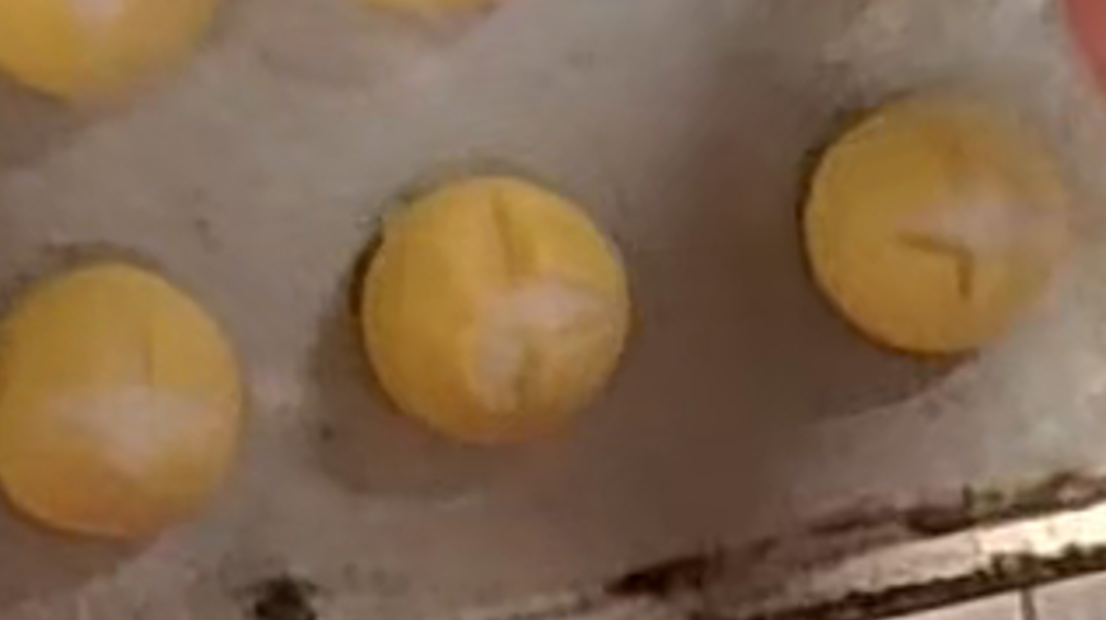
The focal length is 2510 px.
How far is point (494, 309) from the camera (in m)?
0.39
